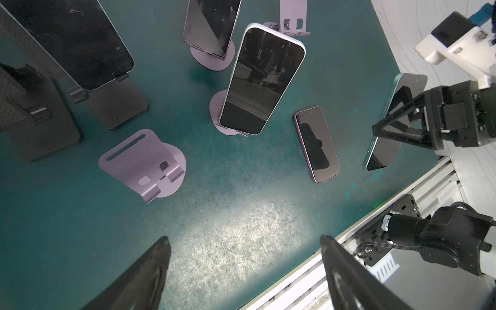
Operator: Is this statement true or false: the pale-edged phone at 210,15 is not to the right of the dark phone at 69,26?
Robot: false
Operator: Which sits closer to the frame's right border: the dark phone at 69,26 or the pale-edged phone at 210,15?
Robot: the pale-edged phone
